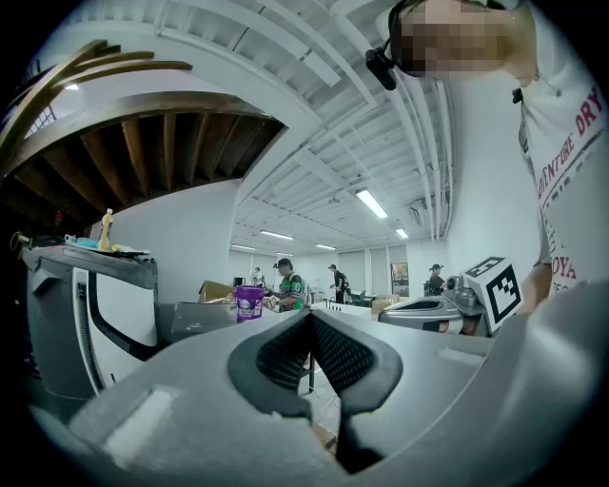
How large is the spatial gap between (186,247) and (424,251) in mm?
6340

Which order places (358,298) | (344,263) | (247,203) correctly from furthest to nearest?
(344,263) → (358,298) → (247,203)

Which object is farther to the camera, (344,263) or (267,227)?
(344,263)

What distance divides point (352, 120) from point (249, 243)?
5137mm

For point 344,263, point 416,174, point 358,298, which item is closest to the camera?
point 416,174

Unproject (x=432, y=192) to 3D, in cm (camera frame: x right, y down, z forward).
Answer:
(227.9, -86.8, 203.6)

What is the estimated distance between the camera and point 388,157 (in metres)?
1.619

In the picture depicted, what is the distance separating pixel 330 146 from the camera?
1.601 meters

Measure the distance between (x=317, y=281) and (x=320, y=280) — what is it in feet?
0.412

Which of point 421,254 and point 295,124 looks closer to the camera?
point 295,124

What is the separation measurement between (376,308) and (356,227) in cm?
257.6

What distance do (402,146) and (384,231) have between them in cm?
336.4

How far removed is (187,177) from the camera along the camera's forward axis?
133.4cm

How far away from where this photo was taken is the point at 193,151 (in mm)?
983

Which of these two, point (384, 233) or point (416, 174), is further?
point (384, 233)

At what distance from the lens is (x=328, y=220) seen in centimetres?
383.6

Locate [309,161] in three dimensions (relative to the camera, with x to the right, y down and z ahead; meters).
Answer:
(0.044, -0.996, 1.667)

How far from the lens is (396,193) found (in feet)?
7.799

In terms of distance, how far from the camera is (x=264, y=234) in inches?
183.97

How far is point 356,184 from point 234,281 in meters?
5.698

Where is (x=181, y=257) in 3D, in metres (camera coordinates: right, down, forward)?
(-1.498, 0.201, 1.404)

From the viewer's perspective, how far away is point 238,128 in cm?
111.2

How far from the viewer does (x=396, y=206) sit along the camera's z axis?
9.336 ft
